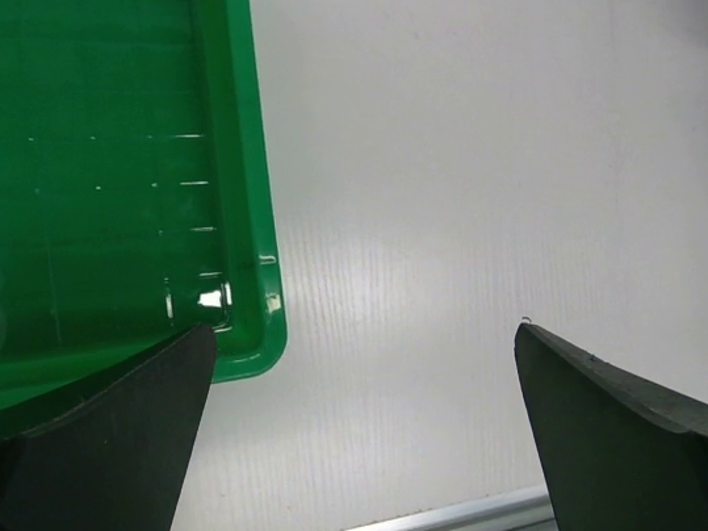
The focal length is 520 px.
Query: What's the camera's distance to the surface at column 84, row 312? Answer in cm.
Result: 26.2 cm
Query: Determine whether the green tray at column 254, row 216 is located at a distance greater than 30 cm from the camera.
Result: no
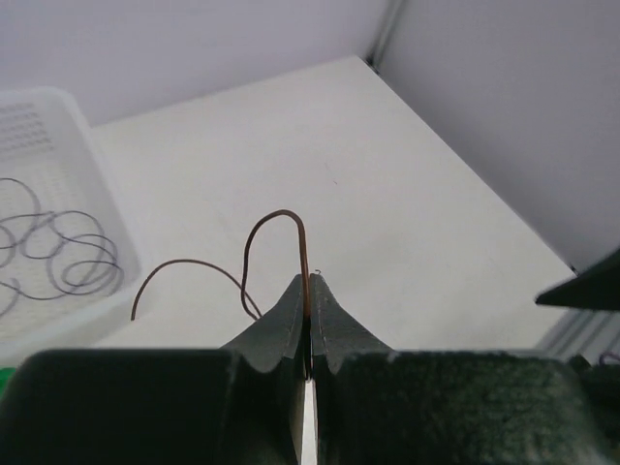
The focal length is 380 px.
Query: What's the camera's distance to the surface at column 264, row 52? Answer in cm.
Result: 73.7 cm
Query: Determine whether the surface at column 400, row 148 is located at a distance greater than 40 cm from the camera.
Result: yes
